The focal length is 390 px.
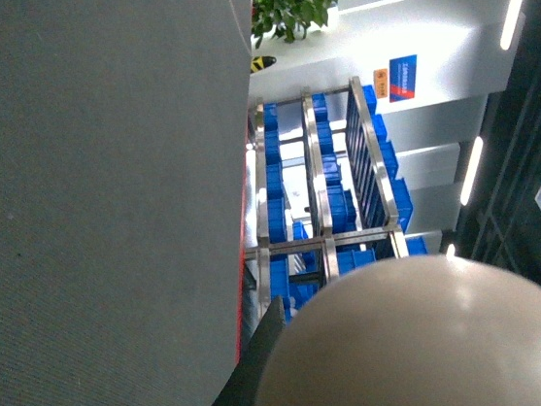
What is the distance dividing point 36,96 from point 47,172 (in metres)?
0.056

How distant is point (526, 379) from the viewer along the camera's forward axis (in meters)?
0.063

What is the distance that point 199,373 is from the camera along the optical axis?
46.9cm

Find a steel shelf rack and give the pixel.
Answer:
(323, 199)

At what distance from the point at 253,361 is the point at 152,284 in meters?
0.332

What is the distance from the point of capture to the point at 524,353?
66mm

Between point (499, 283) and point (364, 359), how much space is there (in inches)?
1.28

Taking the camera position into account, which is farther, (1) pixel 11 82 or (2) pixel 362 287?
(1) pixel 11 82

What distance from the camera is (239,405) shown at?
8.2 centimetres

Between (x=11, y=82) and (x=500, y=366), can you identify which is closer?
(x=500, y=366)

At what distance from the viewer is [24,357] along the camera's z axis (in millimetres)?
230

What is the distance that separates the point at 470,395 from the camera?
0.205 feet

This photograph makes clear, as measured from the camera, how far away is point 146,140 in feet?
1.481

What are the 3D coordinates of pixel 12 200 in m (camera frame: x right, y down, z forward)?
(-0.160, -0.001, 0.245)

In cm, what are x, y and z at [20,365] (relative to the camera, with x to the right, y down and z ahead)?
(-14.5, 9.5, 22.7)

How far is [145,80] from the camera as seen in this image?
1.565 ft

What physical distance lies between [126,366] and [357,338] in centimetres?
30.7

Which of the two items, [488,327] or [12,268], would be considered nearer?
[488,327]
